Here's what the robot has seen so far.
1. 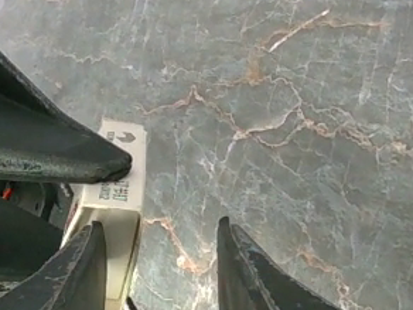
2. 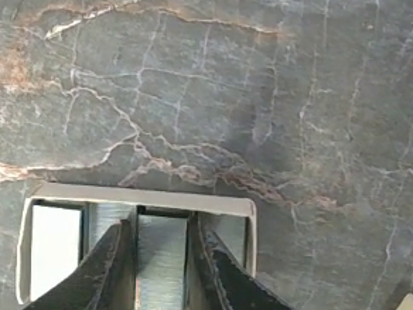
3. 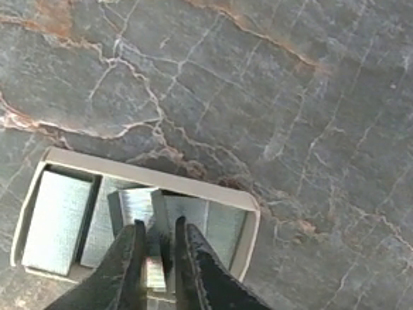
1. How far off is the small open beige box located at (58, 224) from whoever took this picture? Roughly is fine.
6 inches
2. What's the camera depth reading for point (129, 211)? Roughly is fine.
6 inches
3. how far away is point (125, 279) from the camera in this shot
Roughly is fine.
4 inches
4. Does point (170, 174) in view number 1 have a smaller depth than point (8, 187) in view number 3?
nope
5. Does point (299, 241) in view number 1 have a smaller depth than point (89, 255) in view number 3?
nope
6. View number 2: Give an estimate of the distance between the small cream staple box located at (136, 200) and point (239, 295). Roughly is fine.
2 inches
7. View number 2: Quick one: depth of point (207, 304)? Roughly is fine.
4 inches
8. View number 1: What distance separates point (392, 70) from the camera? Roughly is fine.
8 inches
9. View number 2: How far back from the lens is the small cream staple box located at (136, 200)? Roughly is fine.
6 inches
